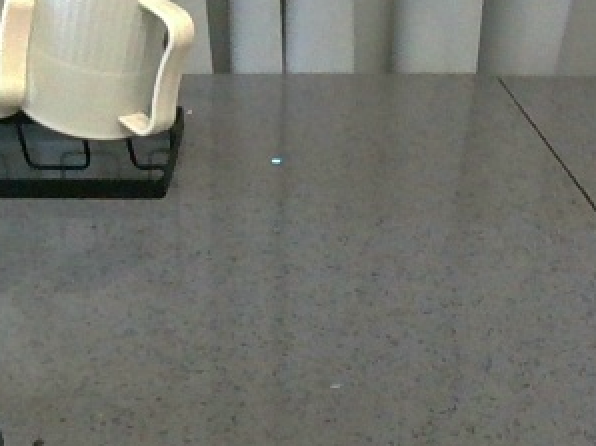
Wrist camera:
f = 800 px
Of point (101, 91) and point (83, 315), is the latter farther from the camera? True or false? false
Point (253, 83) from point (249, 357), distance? 16 inches
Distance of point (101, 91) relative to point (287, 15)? Estimated: 12 inches.
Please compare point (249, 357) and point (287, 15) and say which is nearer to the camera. Point (249, 357) sits closer.
